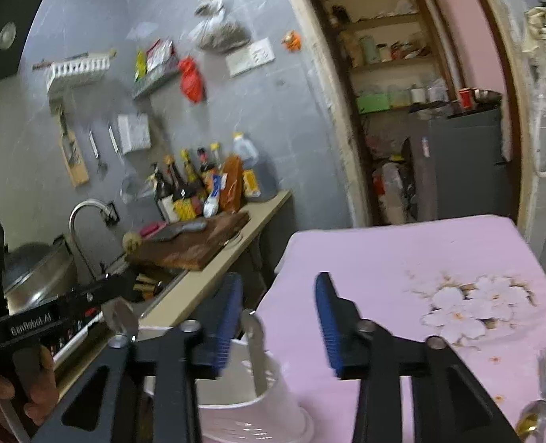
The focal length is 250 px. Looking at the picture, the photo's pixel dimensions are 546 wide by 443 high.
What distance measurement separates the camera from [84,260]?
0.560 m

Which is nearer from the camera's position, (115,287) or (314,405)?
(115,287)

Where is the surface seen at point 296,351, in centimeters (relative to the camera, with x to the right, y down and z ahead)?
(3.0, 17.0, 28.5)

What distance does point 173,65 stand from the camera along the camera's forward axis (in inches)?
29.68

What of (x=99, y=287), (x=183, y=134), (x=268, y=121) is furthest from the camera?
(x=183, y=134)

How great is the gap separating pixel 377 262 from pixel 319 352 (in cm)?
19.1

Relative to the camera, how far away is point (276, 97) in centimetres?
74.3

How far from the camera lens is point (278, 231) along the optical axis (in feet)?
3.223

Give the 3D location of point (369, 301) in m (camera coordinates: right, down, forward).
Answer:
(0.140, 0.117, 0.323)

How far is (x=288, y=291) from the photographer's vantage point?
1.300 ft

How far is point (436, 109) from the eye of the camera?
1.290 m

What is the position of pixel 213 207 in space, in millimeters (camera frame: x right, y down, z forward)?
(-209, -50, 846)

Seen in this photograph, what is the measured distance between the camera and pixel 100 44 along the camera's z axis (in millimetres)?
642

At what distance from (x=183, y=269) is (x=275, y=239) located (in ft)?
1.652

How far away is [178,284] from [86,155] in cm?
62.6

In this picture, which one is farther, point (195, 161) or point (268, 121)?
point (195, 161)

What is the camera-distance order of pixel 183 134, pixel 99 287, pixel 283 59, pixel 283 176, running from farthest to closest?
1. pixel 183 134
2. pixel 283 176
3. pixel 283 59
4. pixel 99 287

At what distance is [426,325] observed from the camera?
0.810 feet

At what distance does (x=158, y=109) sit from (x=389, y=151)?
1.627m

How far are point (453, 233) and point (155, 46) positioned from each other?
1.184 meters

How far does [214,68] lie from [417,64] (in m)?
1.687

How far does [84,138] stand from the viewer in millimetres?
664

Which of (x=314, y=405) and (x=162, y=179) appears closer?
(x=314, y=405)
